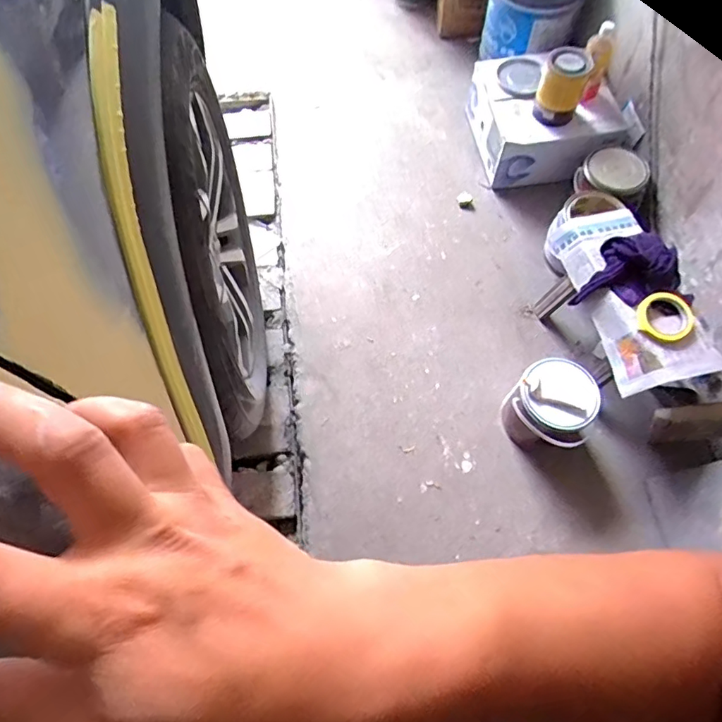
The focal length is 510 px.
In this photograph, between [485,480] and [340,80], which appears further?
[340,80]

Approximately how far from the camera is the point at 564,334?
1249 mm

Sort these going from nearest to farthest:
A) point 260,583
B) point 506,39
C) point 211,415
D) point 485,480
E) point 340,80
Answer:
point 260,583, point 211,415, point 485,480, point 506,39, point 340,80

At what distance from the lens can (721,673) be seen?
0.22 metres

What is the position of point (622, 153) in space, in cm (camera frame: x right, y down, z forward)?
(63.3, -50.2, 123.7)

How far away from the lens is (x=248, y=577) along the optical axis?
0.531ft

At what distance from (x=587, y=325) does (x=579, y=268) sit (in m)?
0.13

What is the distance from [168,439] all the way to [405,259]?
1.22 metres

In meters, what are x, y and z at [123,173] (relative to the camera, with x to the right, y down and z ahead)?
(-0.176, -0.139, 0.379)

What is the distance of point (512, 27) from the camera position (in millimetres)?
1470

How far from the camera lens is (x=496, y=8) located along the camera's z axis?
1.50 meters

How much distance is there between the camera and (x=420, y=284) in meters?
1.30

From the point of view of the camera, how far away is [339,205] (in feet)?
4.76

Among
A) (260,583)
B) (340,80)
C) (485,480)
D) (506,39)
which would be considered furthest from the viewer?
(340,80)

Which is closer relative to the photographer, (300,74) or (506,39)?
(506,39)

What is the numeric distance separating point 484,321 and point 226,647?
3.863ft

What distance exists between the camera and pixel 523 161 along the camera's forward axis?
1335mm

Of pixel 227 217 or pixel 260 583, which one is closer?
pixel 260 583

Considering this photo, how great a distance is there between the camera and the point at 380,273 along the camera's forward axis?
1322 millimetres

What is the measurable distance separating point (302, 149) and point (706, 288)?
112.7 centimetres

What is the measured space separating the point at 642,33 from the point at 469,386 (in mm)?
964

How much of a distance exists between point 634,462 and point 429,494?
454 mm

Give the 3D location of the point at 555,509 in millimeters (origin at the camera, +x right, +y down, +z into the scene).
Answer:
(418, 320, 1103)
